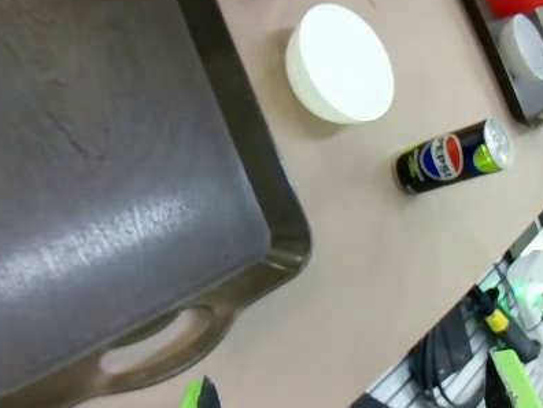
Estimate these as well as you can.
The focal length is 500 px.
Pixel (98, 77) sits 33.0 centimetres from the camera.
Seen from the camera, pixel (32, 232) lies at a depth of 28.2 centimetres.
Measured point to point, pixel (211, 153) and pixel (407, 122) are 25.1 centimetres apart.
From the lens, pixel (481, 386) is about 72.5 centimetres away.
